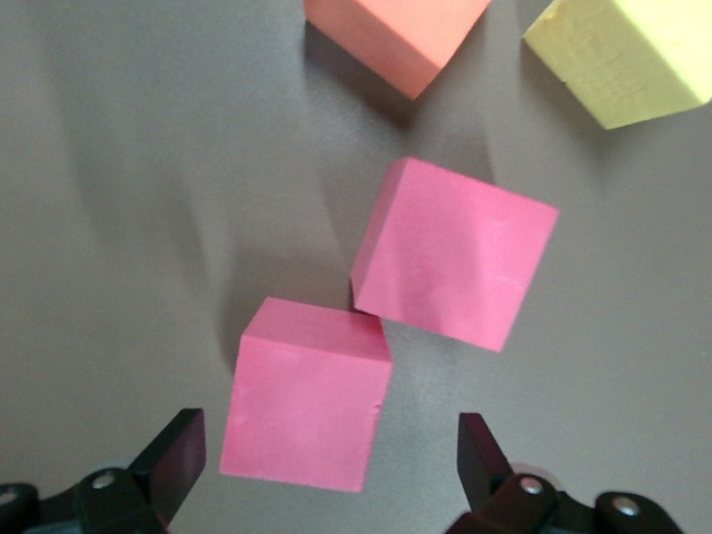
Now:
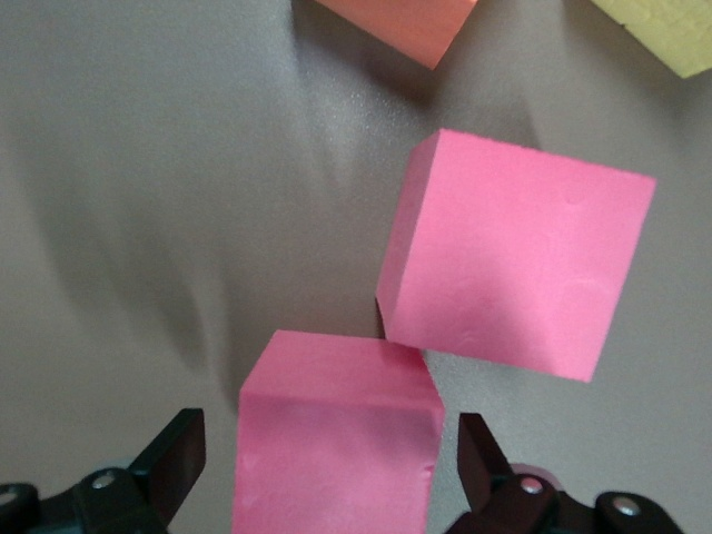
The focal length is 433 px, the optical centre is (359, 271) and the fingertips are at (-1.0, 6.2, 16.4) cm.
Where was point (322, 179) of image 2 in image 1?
[315, 178]
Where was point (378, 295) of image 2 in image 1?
[352, 275]
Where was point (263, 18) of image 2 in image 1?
[280, 42]
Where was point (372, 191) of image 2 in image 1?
[355, 193]
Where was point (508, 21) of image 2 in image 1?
[477, 68]
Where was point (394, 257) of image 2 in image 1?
[367, 247]
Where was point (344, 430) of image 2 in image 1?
[316, 373]
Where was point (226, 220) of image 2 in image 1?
[234, 202]
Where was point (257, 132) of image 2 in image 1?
[267, 135]
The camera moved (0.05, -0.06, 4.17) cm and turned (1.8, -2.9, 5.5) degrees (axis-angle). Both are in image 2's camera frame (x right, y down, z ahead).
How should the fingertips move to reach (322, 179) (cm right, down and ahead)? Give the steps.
Same point in image 1: (315, 178)
Lens distortion: small
Corrected for the turn = (315, 178) rotated by (-1.8, 2.9, -5.5) degrees = (329, 196)
Parallax in y = 196 - 179 = 17 px
Pixels from centre = 196 - 271 = -75 px
Depth = (focal length × move down - pixels from centre × move ahead) / parallax = (433 × (-0.06) - (-75) × 4.17) / 17 = (-25.98 - (-312.75)) / 17 = 286.77 / 17 = 16.9 cm
Right of the camera = (x - centre x) × depth / focal length = (322 - 359) × 16.9 / 433 = -1.4 cm
Down from the camera = (y - centre y) × depth / focal length = (179 - 271) × 16.9 / 433 = -3.6 cm
Offset = (right, down, depth) - fingertips = (-1.4, -3.6, 16.9) - (-1.0, 6.2, 16.4) = (-0.4, -9.8, 0.5) cm
Between the fingers? no
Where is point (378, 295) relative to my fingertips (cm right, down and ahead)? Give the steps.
Same point in image 1: (352, 275)
Lens distortion: small
Corrected for the turn = (352, 275) rotated by (-1.8, 2.9, -5.5) degrees = (375, 288)
Parallax in y = 288 - 295 = -7 px, too small to triangulate
Depth by eye ≈ 16.9 cm
Right of the camera = (x - centre x) × depth / focal length = (378 - 359) × 16.9 / 433 = 0.7 cm
Down from the camera = (y - centre y) × depth / focal length = (295 - 271) × 16.9 / 433 = 0.9 cm
Offset = (right, down, depth) - fingertips = (0.7, 0.9, 16.9) - (-1.0, 6.2, 16.4) = (1.7, -5.3, 0.5) cm
Between the fingers? no
